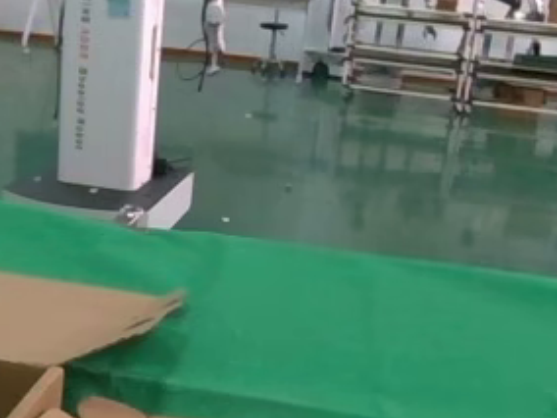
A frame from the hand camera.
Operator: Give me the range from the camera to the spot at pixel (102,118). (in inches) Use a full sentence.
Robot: Seen from the camera, the spot at pixel (102,118) lies at a depth of 103 inches.
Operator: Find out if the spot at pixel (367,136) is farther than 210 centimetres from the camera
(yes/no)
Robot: yes
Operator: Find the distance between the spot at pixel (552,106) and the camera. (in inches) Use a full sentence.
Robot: The spot at pixel (552,106) sits 243 inches from the camera.
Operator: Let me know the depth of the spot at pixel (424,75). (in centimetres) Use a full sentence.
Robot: The z-distance from the camera to the spot at pixel (424,75) is 630 centimetres.
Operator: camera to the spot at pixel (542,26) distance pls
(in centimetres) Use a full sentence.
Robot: The distance between the lens and the spot at pixel (542,26) is 592 centimetres.
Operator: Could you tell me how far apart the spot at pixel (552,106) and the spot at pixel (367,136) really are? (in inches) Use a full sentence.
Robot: The distance from the spot at pixel (552,106) to the spot at pixel (367,136) is 76 inches.
